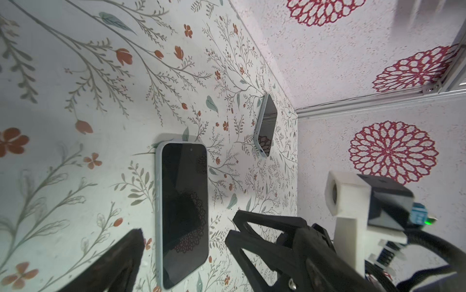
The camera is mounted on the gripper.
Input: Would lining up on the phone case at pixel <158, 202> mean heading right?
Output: no
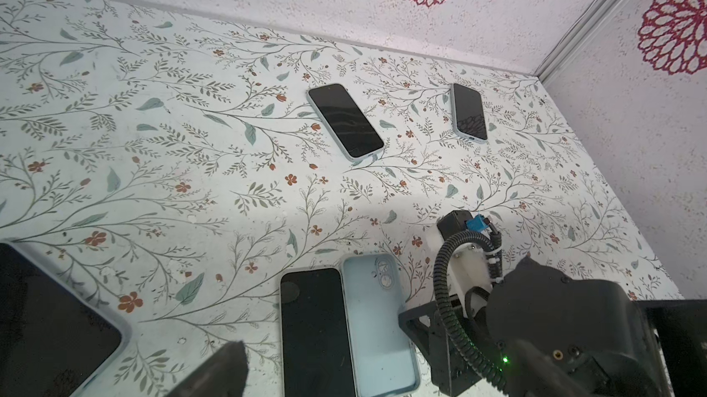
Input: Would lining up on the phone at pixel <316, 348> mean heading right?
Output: no
